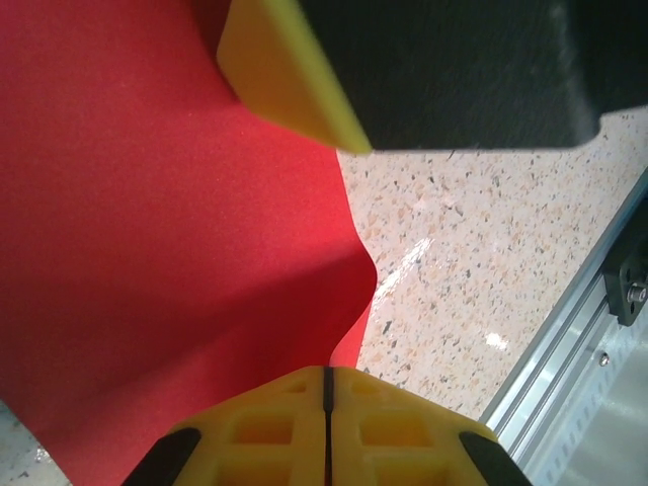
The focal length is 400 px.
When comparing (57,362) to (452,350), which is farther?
(452,350)

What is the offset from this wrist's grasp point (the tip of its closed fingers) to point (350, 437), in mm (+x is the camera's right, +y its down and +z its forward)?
(3, -4, -33)

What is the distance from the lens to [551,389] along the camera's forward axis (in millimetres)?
248

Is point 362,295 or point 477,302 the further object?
point 477,302

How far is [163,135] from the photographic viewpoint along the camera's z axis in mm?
89

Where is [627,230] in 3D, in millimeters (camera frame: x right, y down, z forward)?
(205, -8, 264)

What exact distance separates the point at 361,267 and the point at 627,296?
0.242 meters

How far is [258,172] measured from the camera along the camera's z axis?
10.5cm

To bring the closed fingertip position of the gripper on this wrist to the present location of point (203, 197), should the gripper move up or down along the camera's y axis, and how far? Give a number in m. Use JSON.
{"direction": "up", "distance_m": 0.045}

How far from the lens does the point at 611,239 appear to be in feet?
0.841

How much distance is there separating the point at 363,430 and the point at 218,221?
6.1cm

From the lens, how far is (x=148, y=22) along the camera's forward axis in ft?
0.272

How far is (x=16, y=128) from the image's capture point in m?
0.074

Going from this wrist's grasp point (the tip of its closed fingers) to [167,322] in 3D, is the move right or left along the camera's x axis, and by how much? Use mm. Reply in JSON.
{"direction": "left", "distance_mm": 40}

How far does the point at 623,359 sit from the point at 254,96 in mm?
368

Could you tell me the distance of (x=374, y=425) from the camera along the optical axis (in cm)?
6.9

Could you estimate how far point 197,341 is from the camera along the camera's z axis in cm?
10.4

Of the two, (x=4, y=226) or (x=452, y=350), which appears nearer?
(x=4, y=226)

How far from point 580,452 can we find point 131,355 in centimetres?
35.3

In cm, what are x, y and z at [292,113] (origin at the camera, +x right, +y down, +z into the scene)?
(-0.6, -2.4, 7.5)

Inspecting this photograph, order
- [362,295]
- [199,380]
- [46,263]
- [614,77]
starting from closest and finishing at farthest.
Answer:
[614,77], [46,263], [199,380], [362,295]

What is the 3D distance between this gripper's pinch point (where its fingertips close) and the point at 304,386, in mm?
15

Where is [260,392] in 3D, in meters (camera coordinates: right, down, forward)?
(-0.012, 0.029, 0.076)

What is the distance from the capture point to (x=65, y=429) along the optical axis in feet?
0.294

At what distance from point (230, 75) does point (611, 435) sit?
0.427 metres

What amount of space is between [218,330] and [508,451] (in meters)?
0.210

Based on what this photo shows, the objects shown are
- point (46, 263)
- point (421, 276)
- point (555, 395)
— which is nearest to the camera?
point (46, 263)
